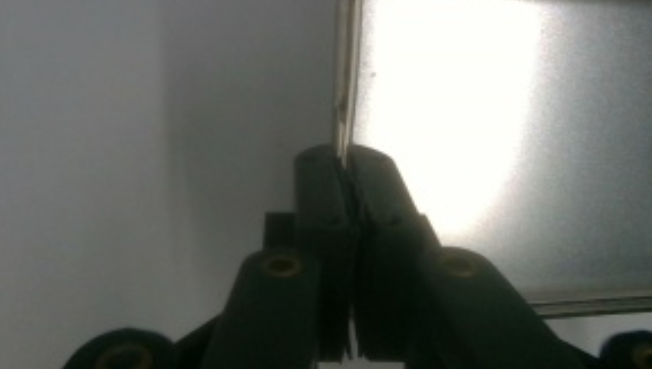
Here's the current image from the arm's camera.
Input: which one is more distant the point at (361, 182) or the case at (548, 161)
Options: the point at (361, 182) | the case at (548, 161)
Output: the case at (548, 161)
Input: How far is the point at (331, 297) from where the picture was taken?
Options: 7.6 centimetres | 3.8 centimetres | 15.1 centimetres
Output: 7.6 centimetres
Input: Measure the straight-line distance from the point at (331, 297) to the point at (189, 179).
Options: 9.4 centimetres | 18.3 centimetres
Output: 9.4 centimetres
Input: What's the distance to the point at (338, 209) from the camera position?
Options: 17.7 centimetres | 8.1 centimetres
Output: 8.1 centimetres
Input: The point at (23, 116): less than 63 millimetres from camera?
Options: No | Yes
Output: No
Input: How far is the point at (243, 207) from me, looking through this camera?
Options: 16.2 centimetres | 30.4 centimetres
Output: 16.2 centimetres
